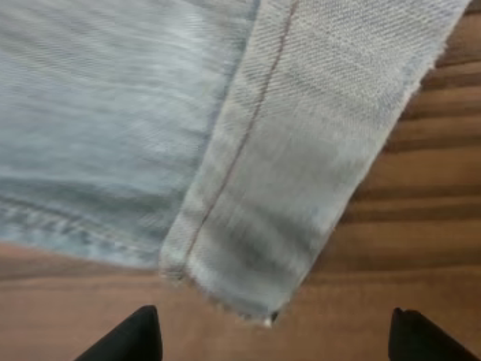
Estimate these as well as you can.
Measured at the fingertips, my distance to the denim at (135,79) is 6cm.
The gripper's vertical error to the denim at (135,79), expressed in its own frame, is 5cm up.
